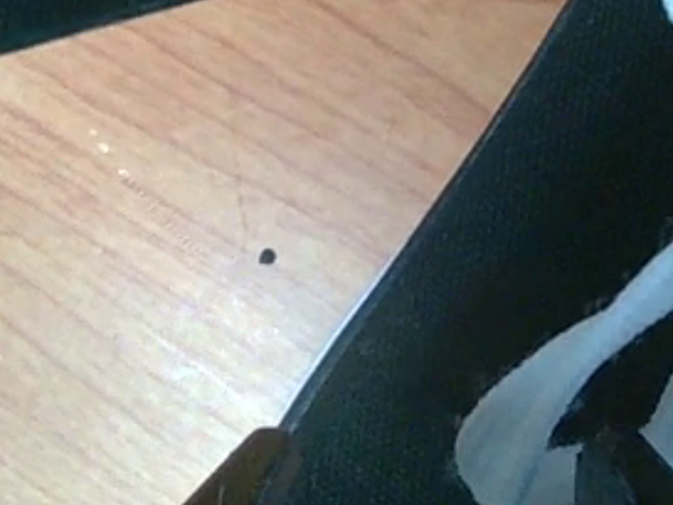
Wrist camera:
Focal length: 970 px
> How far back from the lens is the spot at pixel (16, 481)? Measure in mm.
179 millimeters.
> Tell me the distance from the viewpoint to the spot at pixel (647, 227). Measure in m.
0.108 meters.
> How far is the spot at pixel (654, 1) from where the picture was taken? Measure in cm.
10.7 centimeters.
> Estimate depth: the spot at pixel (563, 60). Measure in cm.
11.2 centimeters.
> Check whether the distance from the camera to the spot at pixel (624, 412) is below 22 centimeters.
Yes.
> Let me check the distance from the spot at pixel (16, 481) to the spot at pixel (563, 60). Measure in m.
0.123 meters.
